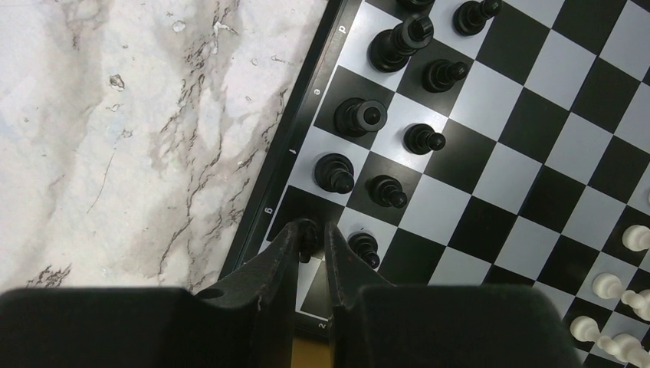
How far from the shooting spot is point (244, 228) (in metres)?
0.170

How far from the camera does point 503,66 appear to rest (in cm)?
17.1

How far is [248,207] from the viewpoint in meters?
0.168

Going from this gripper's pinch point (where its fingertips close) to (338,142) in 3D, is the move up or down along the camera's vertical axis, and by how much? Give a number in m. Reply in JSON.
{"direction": "up", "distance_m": 0.041}

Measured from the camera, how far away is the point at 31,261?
0.570ft

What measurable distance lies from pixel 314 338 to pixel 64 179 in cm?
15.7

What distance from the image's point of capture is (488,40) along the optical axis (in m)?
0.167

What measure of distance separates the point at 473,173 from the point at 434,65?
2.41 inches

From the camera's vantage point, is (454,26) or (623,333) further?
(623,333)

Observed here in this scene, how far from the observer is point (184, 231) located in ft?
0.596

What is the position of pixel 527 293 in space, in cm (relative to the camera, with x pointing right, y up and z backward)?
(2.1, -1.1, -3.4)

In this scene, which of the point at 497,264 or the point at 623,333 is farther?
the point at 623,333

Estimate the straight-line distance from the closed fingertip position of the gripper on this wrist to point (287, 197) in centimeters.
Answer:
2.7

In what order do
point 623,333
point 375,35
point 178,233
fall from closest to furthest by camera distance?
point 375,35 < point 178,233 < point 623,333

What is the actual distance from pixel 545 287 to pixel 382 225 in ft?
0.371

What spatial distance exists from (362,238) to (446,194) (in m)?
0.052

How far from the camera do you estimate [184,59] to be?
0.544 feet

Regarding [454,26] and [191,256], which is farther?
[191,256]

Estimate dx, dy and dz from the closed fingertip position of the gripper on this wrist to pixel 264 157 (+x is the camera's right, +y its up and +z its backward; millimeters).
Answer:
(-27, 35, -31)

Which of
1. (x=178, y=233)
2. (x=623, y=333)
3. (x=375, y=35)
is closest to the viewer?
(x=375, y=35)

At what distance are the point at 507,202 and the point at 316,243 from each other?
11.0cm

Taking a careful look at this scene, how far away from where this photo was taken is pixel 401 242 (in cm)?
18.2

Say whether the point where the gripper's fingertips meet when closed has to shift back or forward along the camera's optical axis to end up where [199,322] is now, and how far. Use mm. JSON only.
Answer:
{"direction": "back", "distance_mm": 109}

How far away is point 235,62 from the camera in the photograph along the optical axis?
0.169 meters

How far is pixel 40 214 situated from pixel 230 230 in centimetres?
9.6

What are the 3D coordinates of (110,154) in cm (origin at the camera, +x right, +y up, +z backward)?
(-11.2, 1.7, -16.9)

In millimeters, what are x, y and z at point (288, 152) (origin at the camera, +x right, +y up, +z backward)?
(-20, 18, -165)
